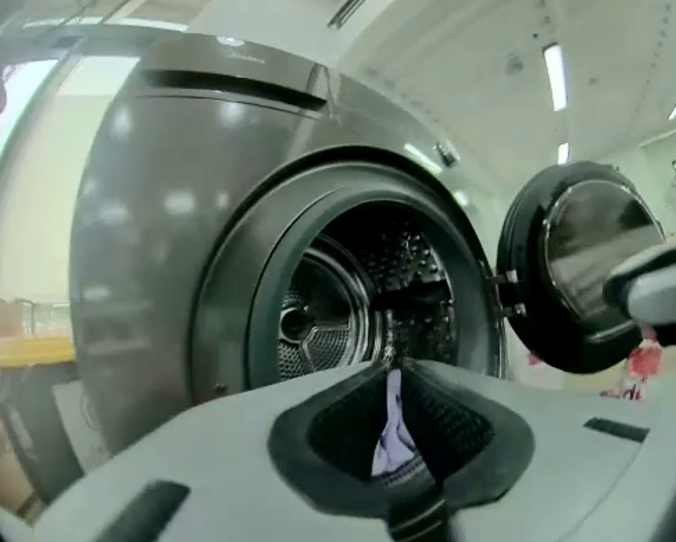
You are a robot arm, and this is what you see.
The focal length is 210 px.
### Which one is closer to the lens, the surface at (394, 316) or the surface at (319, 181), in this image?
Options: the surface at (319, 181) | the surface at (394, 316)
the surface at (319, 181)

### Which one is closer to the lens, the surface at (507, 241) or the surface at (394, 355), in this image?
Options: the surface at (507, 241) | the surface at (394, 355)
the surface at (507, 241)

### Which one is closer to the lens, the surface at (476, 100) or the surface at (269, 143), in this image?
Options: the surface at (476, 100) | the surface at (269, 143)
the surface at (269, 143)

